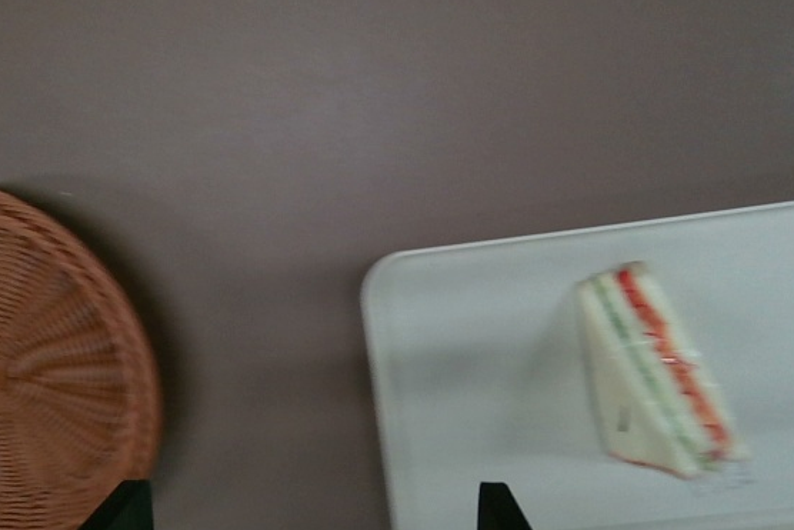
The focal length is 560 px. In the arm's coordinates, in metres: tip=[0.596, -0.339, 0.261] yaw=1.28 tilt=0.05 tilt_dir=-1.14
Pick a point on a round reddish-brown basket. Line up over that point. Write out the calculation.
Round reddish-brown basket: pixel (2, 375)
Spot straight below the gripper: (356, 311)
Error right in the image ≈ -0.271 m
Error up in the image ≈ -0.046 m
Image right, in the arm's axes = (cos(yaw), sin(yaw)) = (cos(1.28), sin(1.28)) = (0.287, 0.958)
Image up, in the arm's axes = (-sin(yaw), cos(yaw)) = (-0.958, 0.287)
Move = error right * image right + error up * image up = -0.271 * (0.287, 0.958) + (-0.046) * (-0.958, 0.287) = (-0.034, -0.273) m
New position = tip + move = (0.596, -0.339) + (-0.034, -0.273) = (0.562, -0.612) m
Distance to move = sqrt((-0.034)^2 + (-0.273)^2) = 0.275 m
Lined up before moving (within 0.02 m)? 0.275 >= 0.02, so no
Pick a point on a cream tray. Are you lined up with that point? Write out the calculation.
Cream tray: pixel (471, 389)
Spot straight below the gripper: (356, 311)
Error right in the image ≈ 0.088 m
Error up in the image ≈ -0.061 m
Image right, in the arm's axes = (cos(yaw), sin(yaw)) = (cos(1.28), sin(1.28)) = (0.287, 0.958)
Image up, in the arm's axes = (-sin(yaw), cos(yaw)) = (-0.958, 0.287)
Move = error right * image right + error up * image up = 0.088 * (0.287, 0.958) + (-0.061) * (-0.958, 0.287) = (0.084, 0.067) m
New position = tip + move = (0.596, -0.339) + (0.084, 0.067) = (0.680, -0.272) m
Distance to move = sqrt(0.084^2 + 0.067^2) = 0.107 m
Lined up (within 0.02 m)? 0.107 >= 0.02, so no
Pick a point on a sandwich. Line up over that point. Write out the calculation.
Sandwich: pixel (651, 370)
Spot straight below the gripper: (356, 311)
Error right in the image ≈ 0.193 m
Error up in the image ≈ -0.026 m
Image right, in the arm's axes = (cos(yaw), sin(yaw)) = (cos(1.28), sin(1.28)) = (0.287, 0.958)
Image up, in the arm's axes = (-sin(yaw), cos(yaw)) = (-0.958, 0.287)
Move = error right * image right + error up * image up = 0.193 * (0.287, 0.958) + (-0.026) * (-0.958, 0.287) = (0.080, 0.177) m
New position = tip + move = (0.596, -0.339) + (0.080, 0.177) = (0.676, -0.162) m
Distance to move = sqrt(0.080^2 + 0.177^2) = 0.194 m
Lined up before moving (within 0.02 m)? 0.194 >= 0.02, so no
